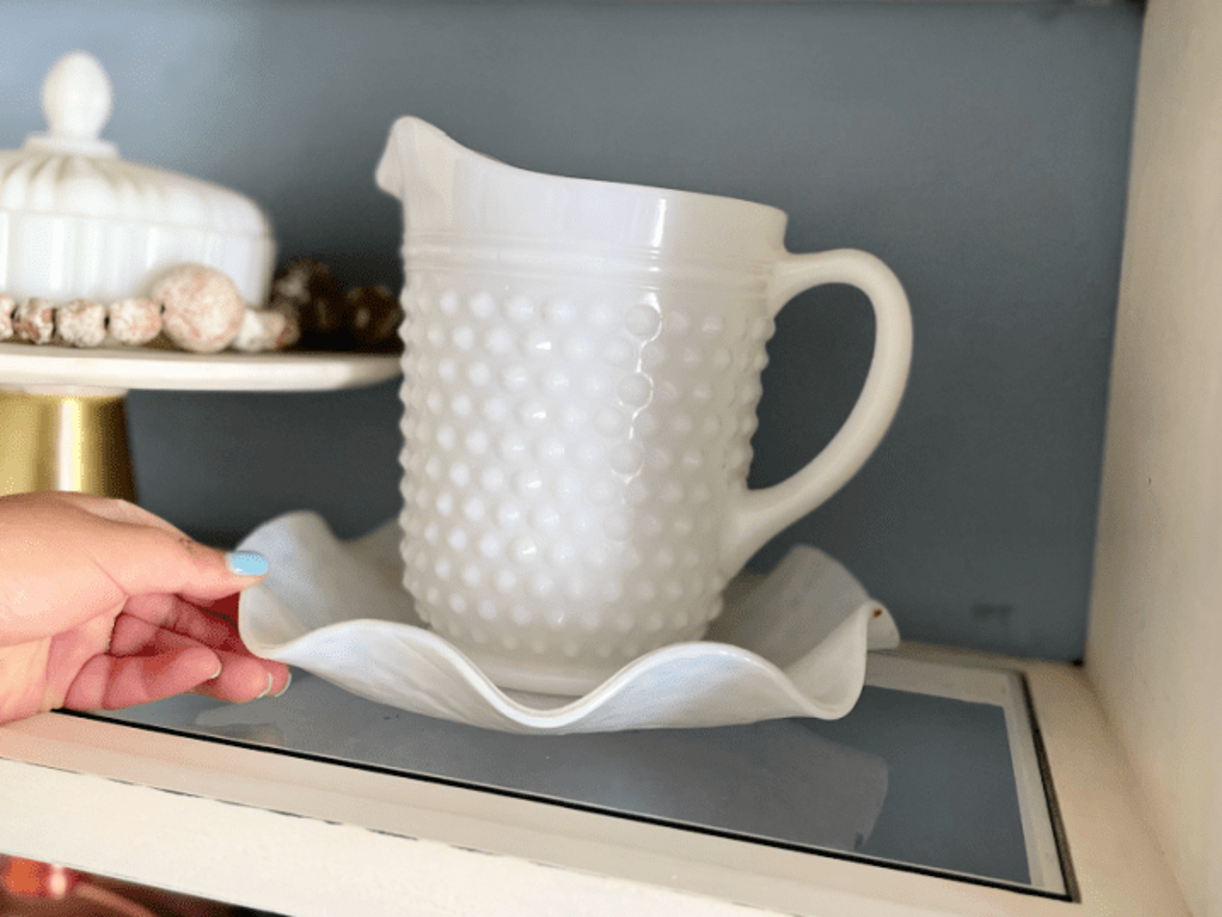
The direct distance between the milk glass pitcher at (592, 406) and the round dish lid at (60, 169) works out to 25.8 centimeters.
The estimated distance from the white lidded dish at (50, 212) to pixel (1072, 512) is 45.8 centimeters.
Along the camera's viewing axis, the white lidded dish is 54.9 centimeters out.
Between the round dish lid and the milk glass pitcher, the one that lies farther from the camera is the round dish lid.
